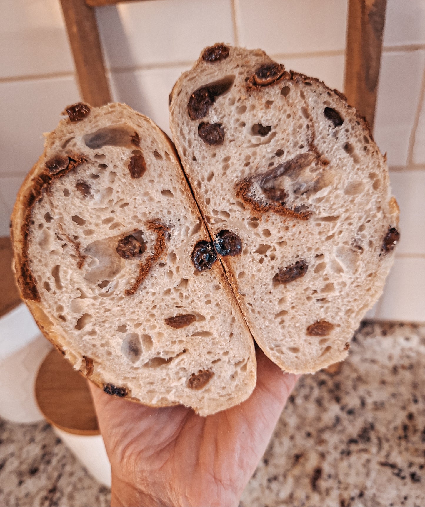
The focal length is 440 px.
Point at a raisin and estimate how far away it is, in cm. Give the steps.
Position in the image: (291, 272)
Opposite edges: (273, 281), (308, 264)
Span in pixels = sqrt((308 - 273)^2 + (281 - 264)^2) = 39 px
True span: about 1.9 cm
Depth = focal length * true span / span in pixels = 440 * 1.9 / 39 = 21.4 cm
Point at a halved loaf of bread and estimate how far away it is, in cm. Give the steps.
Position in the image: (286, 201)
Opposite edges: (230, 46), (345, 356)
Span in pixels = sqrt((345 - 230)^2 + (356 - 46)^2) = 331 px
True span: about 15.1 cm
Depth = focal length * true span / span in pixels = 440 * 15.1 / 331 = 20.1 cm
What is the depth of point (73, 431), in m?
0.270
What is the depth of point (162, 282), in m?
0.214
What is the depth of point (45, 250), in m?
0.198
